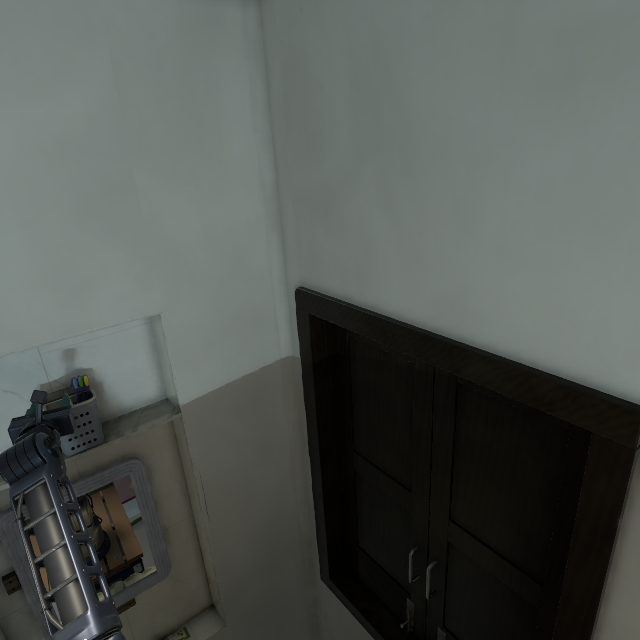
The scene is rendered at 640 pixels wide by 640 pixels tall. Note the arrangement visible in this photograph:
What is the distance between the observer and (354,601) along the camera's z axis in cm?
155.5

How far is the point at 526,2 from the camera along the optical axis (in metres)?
0.62

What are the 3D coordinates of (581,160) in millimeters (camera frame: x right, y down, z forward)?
(359, -219, 619)

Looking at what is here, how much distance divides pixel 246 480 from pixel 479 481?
0.76 m

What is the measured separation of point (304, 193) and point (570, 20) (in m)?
0.67

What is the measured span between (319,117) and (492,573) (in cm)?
114.2

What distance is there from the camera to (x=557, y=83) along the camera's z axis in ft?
2.02

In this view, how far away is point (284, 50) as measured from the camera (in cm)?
104.9

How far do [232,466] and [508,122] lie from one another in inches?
47.37

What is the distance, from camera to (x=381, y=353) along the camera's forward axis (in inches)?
46.94

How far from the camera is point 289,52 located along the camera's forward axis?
1.04 meters

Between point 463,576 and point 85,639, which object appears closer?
point 85,639

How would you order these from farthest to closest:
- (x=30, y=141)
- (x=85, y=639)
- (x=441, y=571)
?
(x=441, y=571) > (x=30, y=141) > (x=85, y=639)

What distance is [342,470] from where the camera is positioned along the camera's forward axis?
1513 mm

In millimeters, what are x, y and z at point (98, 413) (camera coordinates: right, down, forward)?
(-555, 234, 1132)

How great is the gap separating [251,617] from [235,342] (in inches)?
42.95

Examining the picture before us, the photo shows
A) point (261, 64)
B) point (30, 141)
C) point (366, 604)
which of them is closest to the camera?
point (30, 141)

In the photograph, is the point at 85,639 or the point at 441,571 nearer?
the point at 85,639

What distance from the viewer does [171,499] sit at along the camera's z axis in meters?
1.45

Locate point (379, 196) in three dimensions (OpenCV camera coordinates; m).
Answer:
(0.124, -0.257, 0.938)

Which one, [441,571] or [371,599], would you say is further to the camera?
[371,599]

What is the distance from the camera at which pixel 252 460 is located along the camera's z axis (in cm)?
147.1

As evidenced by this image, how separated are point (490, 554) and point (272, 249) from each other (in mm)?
961
